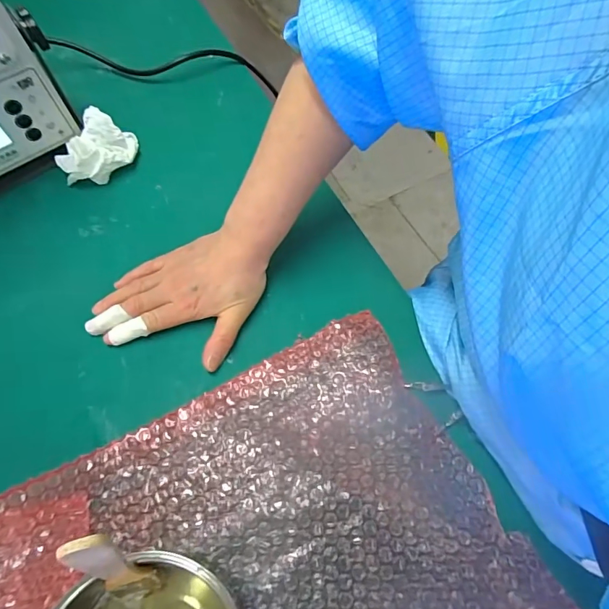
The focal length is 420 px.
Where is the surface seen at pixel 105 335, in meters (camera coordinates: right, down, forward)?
(-0.176, 0.027, 0.370)

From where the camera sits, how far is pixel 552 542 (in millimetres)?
310

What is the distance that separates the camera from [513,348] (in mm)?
195

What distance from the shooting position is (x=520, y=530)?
12.43 inches

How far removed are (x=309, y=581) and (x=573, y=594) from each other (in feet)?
0.624

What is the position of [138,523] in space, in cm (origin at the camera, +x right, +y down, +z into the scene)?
(-12.5, 16.5, 31.4)

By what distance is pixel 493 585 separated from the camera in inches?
11.77

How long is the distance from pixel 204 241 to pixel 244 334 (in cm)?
9.3

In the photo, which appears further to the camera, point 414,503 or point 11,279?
point 11,279

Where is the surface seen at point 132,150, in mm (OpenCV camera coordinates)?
(-189, -170, 459)

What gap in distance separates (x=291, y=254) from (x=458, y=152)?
0.219 m

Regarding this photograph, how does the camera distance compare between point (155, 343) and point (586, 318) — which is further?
point (155, 343)

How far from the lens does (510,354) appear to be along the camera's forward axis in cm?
19.7

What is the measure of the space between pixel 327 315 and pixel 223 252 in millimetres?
114

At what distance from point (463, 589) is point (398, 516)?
0.208 feet

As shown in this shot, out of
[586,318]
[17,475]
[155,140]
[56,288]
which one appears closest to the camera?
[586,318]

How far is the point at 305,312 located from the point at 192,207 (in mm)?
168

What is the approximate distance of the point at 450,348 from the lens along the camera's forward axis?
34.5 cm

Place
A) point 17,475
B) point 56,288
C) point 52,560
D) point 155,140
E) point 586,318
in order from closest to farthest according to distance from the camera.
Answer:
1. point 586,318
2. point 52,560
3. point 17,475
4. point 56,288
5. point 155,140

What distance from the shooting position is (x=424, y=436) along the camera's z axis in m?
0.335

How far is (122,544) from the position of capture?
0.309m

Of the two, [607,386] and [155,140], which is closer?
[607,386]

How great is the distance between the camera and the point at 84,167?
1.398 ft
